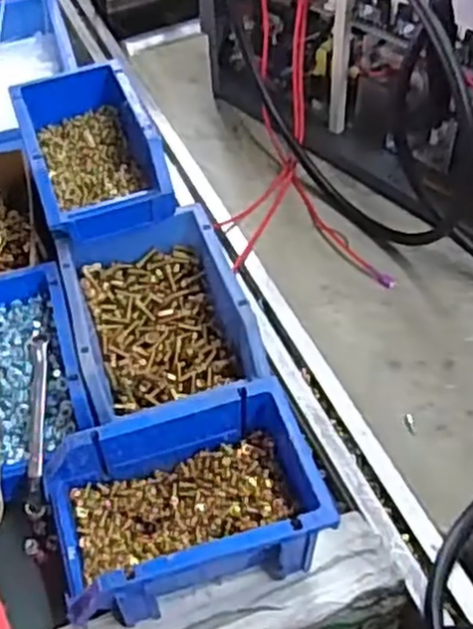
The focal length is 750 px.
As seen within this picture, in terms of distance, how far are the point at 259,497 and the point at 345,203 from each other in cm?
35.6

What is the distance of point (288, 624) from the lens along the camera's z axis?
1.498 ft

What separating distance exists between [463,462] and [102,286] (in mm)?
298

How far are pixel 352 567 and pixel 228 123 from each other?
0.53 metres

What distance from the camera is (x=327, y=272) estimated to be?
68.3 centimetres

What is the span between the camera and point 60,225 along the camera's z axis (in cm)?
56.0

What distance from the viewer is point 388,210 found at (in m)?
0.73

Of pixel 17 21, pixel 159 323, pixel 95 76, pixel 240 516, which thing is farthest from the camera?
pixel 17 21

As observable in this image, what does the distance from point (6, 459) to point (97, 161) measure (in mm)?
269

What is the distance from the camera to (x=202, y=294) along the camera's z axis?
1.952 ft

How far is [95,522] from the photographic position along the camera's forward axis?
1.550 feet

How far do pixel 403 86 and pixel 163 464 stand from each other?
1.107 ft

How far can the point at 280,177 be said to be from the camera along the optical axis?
0.77 m

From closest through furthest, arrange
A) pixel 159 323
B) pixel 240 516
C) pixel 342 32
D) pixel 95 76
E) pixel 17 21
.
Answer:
pixel 240 516, pixel 159 323, pixel 95 76, pixel 342 32, pixel 17 21

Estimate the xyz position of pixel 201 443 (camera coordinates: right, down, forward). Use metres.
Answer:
(-0.024, 0.086, 0.503)

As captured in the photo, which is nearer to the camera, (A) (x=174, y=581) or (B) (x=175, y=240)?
(A) (x=174, y=581)

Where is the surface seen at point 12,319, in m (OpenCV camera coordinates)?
(-0.175, 0.004, 0.571)

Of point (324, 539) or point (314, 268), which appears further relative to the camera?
point (314, 268)

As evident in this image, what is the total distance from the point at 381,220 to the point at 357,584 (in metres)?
0.36

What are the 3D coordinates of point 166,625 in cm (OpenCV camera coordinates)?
(-4.3, 18.8, 45.5)

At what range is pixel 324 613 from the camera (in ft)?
1.51

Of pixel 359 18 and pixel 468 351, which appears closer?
pixel 468 351

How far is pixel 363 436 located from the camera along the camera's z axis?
574 millimetres
